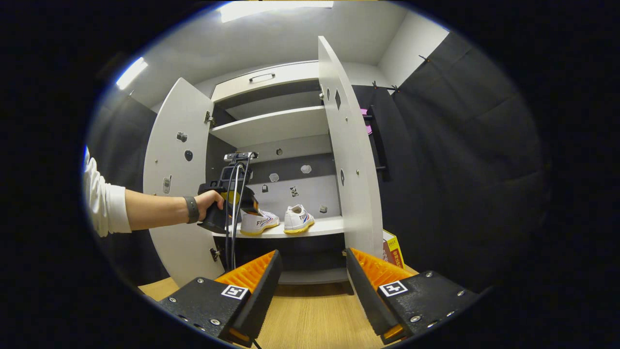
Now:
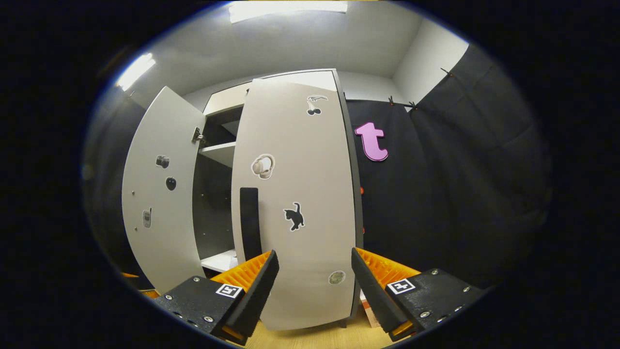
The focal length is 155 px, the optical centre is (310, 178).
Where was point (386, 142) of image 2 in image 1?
[370, 120]
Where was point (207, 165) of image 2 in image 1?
[215, 141]
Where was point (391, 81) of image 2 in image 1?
[376, 68]
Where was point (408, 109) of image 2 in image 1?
[391, 92]
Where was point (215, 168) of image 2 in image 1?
[221, 144]
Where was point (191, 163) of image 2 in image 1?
[204, 139]
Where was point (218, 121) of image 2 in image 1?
[223, 107]
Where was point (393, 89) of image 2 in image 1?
[378, 75]
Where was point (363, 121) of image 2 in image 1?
hidden
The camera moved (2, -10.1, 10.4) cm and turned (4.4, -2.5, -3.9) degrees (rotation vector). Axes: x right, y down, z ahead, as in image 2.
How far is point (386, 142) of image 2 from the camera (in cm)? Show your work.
In image 1: (370, 120)
Lens distortion: too large to triangulate
Depth: about 84.3 cm
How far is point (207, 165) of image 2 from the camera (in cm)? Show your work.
In image 1: (215, 141)
Lens distortion: too large to triangulate
Depth: about 50.1 cm
